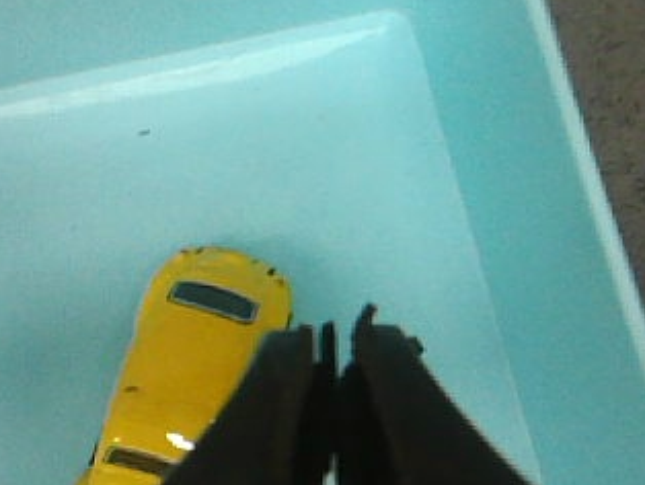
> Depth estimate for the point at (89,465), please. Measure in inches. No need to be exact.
12 in.
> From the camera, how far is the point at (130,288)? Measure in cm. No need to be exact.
34 cm.
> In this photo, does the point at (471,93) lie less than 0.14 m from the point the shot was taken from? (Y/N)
N.
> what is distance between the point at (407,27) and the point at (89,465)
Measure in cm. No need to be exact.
18 cm.
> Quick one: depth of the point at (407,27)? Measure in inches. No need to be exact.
14 in.
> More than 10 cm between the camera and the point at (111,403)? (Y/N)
Y.
